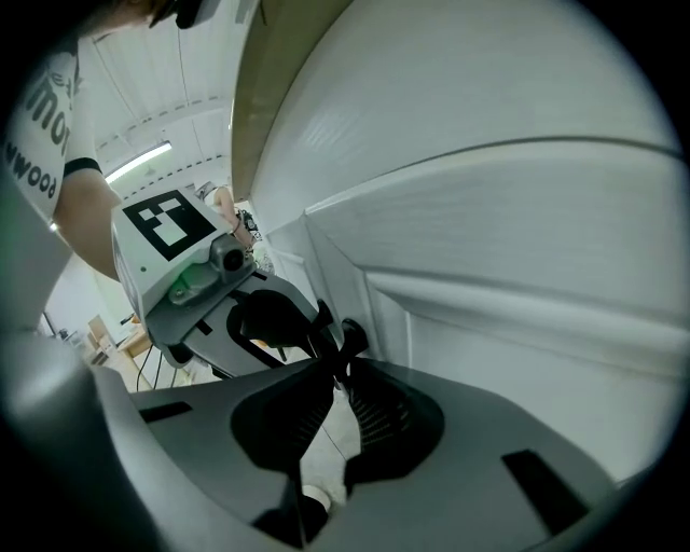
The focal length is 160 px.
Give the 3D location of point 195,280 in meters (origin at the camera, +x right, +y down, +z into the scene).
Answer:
(-0.106, 0.002, 0.096)

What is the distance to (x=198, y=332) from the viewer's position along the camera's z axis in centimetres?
8.7

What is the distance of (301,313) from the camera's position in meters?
0.143

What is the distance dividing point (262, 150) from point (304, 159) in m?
0.119

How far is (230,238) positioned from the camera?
11.6 cm

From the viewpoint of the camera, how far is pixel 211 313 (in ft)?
0.327

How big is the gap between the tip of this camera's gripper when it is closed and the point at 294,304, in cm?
5.9

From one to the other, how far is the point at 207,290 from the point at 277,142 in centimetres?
14.7

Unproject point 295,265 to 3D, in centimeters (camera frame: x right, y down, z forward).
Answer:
(-6.6, -1.8, 23.0)

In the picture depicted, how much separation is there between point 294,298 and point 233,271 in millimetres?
59

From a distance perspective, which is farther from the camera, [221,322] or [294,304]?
[294,304]

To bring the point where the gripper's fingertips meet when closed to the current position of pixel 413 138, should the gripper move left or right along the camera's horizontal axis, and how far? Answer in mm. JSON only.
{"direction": "right", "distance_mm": 33}

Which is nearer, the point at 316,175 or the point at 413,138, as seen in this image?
the point at 413,138

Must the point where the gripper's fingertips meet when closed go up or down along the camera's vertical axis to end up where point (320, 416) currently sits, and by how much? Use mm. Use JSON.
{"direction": "down", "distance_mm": 35}

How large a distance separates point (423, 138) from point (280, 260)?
0.978ft

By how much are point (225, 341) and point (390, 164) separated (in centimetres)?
13.5

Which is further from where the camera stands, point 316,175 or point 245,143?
point 245,143

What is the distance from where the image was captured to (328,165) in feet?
0.283

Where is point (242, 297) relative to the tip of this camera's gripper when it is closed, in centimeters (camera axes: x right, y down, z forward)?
(-7.5, -3.8, 1.5)

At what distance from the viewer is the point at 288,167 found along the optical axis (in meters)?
0.126

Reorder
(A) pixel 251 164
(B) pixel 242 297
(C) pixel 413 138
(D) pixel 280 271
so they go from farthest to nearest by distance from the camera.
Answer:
1. (D) pixel 280 271
2. (A) pixel 251 164
3. (B) pixel 242 297
4. (C) pixel 413 138

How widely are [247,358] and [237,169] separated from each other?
0.807 feet

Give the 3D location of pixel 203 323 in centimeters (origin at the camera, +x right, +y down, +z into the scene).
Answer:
(-9.7, 3.2, 9.2)

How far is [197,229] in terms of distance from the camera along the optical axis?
0.330 ft

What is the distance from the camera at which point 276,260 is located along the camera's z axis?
0.339 metres

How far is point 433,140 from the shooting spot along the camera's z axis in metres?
0.040

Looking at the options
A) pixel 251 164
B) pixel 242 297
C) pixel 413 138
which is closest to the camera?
pixel 413 138
